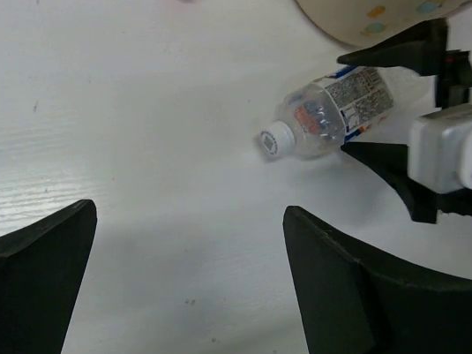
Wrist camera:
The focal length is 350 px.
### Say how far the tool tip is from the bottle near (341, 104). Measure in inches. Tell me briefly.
It measures 8.6 inches.

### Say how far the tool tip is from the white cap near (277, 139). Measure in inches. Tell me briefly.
It measures 7.0 inches.

